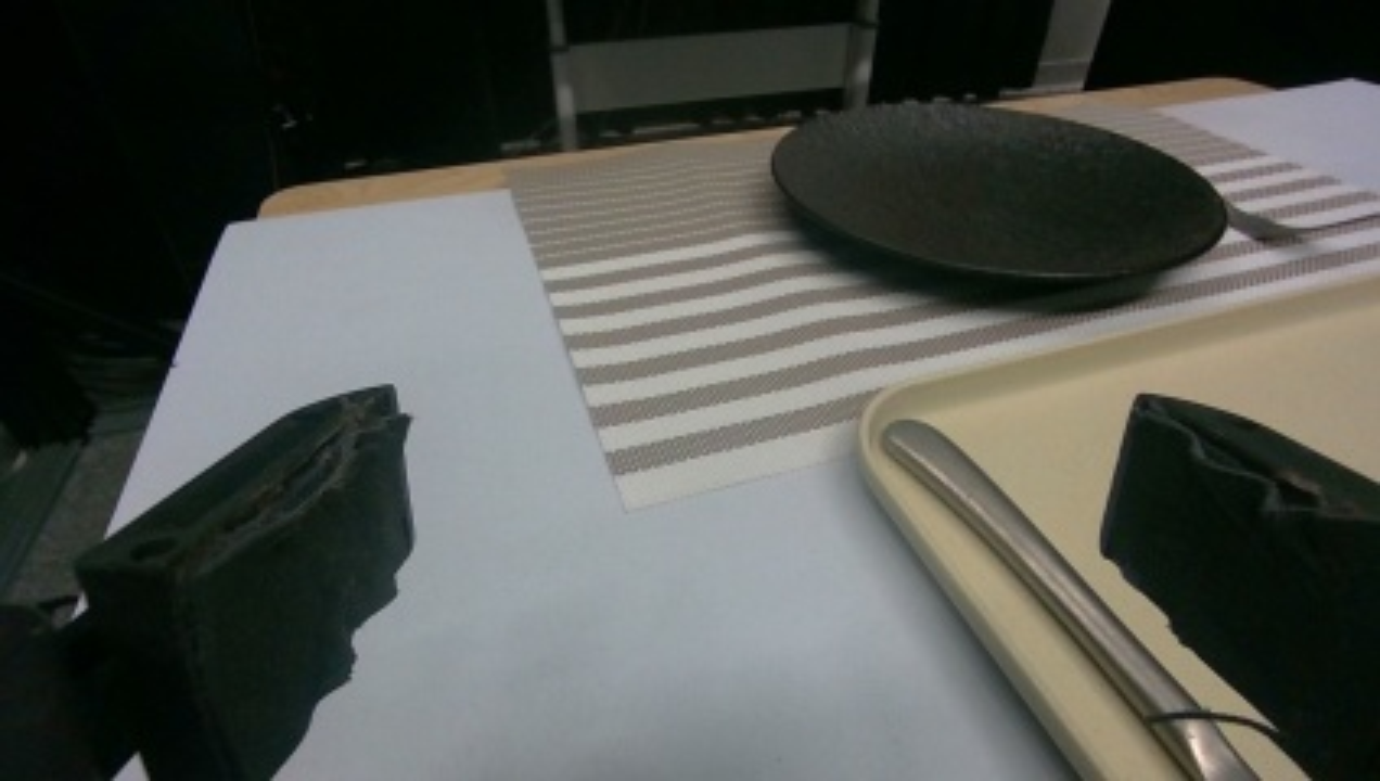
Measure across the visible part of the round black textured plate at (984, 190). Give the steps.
Real size: about 20.2 cm
Edges: (772, 164), (1224, 221)
Apparent size = sqrt((1224 - 772)^2 + (221 - 164)^2) = 456 px
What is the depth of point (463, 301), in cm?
29.6
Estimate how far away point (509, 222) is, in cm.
35.5
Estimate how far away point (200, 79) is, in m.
1.124
